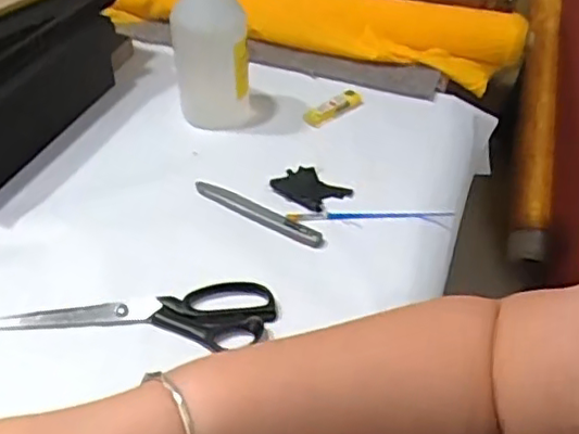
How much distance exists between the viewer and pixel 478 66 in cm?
86.5

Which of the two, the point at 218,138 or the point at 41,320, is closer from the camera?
the point at 41,320

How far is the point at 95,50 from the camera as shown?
775mm

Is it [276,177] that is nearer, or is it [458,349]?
[458,349]

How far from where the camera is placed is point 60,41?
766 mm

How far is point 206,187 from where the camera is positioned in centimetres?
67.8

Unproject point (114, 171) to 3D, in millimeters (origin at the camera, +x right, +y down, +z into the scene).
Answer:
(-179, -46, 709)

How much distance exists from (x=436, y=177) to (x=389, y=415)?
528mm

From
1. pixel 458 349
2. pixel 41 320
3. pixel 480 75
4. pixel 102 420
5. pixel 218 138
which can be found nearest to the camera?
pixel 102 420

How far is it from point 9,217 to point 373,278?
0.344 m

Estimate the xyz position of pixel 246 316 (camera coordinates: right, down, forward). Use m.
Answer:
(-0.035, 0.081, 0.562)

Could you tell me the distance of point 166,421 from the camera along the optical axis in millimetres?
306

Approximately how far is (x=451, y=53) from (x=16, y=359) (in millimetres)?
607

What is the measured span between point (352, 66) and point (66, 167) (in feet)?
1.189

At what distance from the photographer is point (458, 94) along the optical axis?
2.785 ft

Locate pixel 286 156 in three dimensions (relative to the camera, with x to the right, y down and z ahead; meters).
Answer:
(-0.003, -0.066, 0.744)

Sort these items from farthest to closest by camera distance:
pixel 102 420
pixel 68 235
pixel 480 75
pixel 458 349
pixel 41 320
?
1. pixel 480 75
2. pixel 68 235
3. pixel 41 320
4. pixel 458 349
5. pixel 102 420

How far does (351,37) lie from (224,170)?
265 millimetres

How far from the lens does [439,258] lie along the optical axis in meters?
0.664

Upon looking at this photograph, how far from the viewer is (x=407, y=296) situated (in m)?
0.655

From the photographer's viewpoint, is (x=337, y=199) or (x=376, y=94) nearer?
(x=337, y=199)

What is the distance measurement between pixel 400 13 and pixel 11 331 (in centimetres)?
61.8

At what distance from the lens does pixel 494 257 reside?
5.128ft
